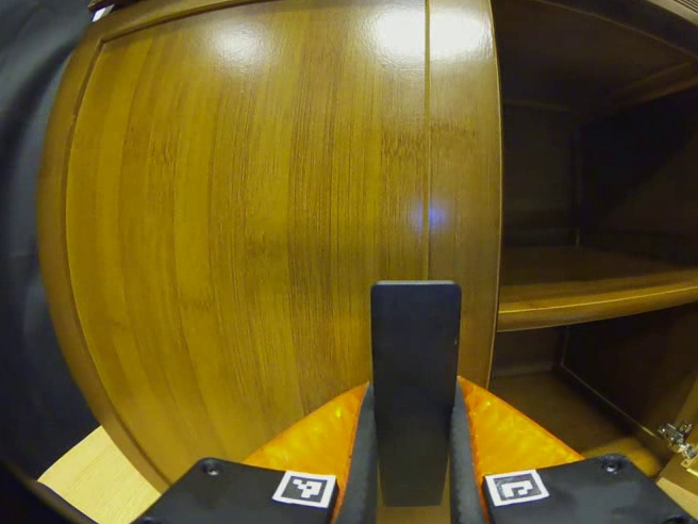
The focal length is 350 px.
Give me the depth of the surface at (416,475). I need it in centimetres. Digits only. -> 11.3
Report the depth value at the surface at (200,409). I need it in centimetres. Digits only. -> 16.7
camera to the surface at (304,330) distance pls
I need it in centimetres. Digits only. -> 15.1
